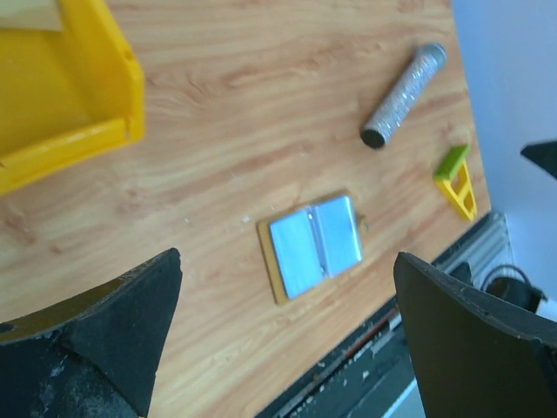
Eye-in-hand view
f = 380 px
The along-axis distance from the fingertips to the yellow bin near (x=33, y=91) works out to 18.1 cm.
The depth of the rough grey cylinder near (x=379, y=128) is 52.2 cm.
